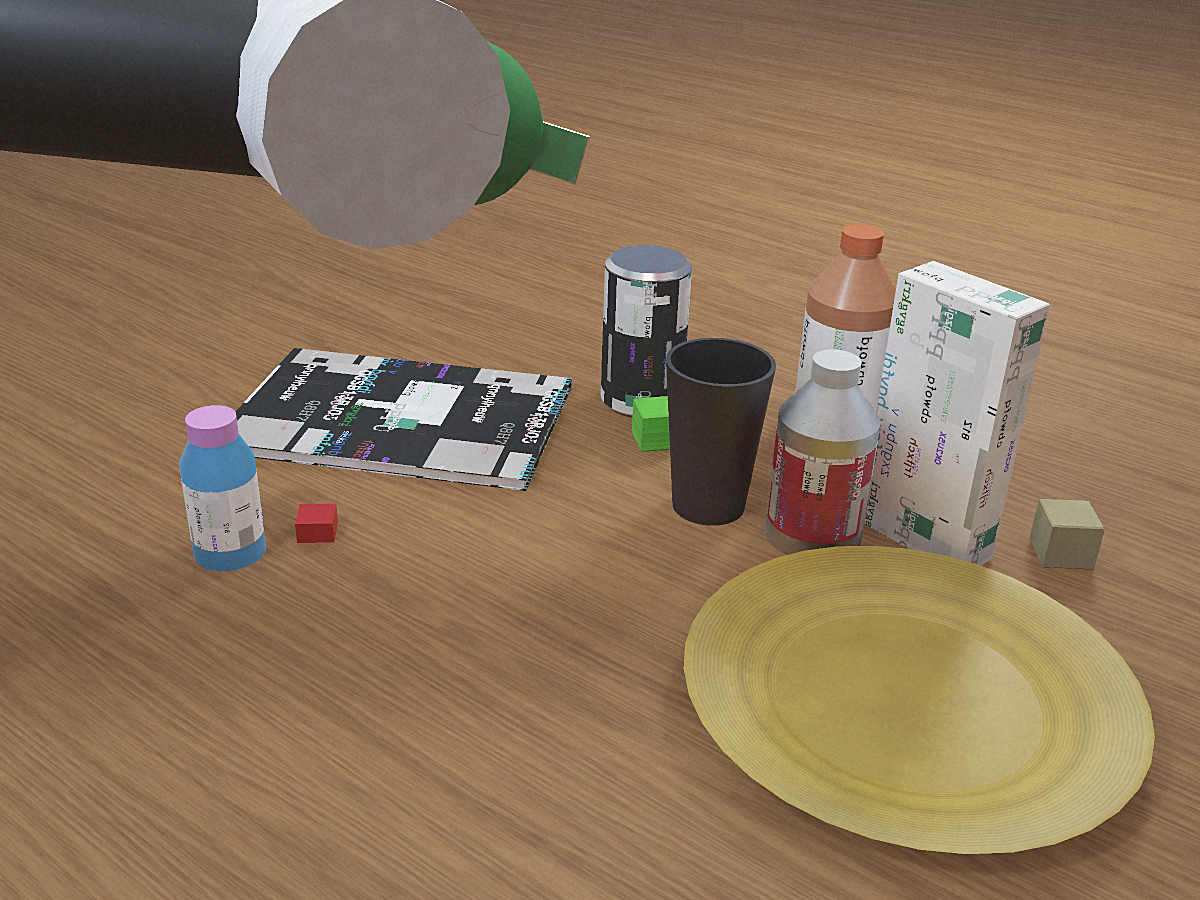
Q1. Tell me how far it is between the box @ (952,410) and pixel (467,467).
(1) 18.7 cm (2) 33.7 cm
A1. (2) 33.7 cm

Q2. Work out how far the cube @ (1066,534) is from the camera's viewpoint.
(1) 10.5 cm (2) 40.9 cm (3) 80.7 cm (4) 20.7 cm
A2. (3) 80.7 cm

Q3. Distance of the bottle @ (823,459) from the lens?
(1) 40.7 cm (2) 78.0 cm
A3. (2) 78.0 cm

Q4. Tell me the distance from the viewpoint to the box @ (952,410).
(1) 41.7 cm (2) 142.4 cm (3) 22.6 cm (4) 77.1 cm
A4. (4) 77.1 cm

